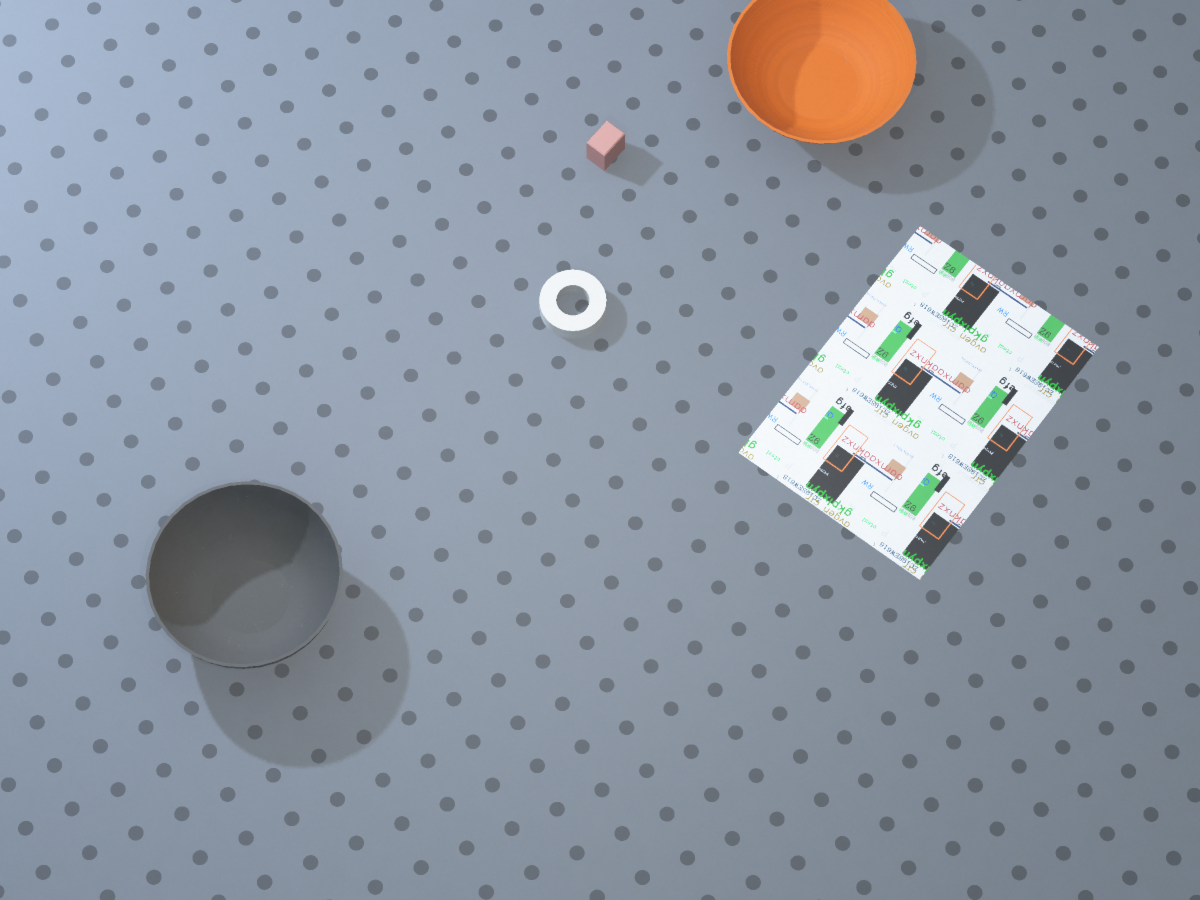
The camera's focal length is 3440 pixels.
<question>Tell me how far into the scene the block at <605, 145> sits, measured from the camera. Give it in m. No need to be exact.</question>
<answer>3.3</answer>
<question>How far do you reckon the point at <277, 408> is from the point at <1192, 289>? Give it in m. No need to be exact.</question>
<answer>0.9</answer>
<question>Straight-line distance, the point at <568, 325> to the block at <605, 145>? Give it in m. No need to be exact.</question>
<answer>0.2</answer>
